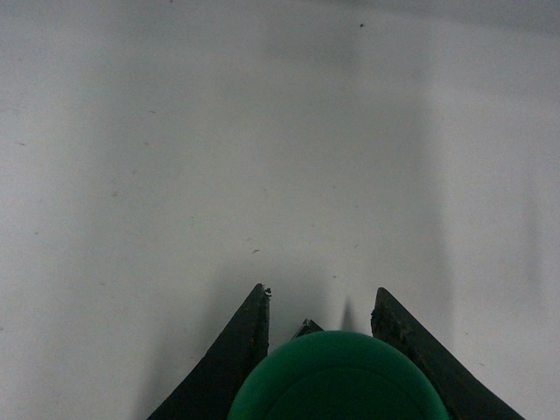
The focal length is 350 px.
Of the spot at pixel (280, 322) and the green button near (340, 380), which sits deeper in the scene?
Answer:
The farther one is the spot at pixel (280, 322).
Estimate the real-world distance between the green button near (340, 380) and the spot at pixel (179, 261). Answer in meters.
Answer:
Roughly 0.08 m.
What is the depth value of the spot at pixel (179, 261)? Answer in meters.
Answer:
Its depth is about 0.13 m.
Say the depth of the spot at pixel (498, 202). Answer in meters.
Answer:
Maybe 0.14 m.
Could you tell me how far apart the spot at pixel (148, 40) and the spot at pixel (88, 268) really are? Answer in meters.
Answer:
Just about 0.10 m.
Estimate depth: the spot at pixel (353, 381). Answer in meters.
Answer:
I'd say 0.07 m.
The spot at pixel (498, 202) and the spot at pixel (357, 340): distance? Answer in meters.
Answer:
They're about 0.11 m apart.
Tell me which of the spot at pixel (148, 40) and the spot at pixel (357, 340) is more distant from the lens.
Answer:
the spot at pixel (148, 40)
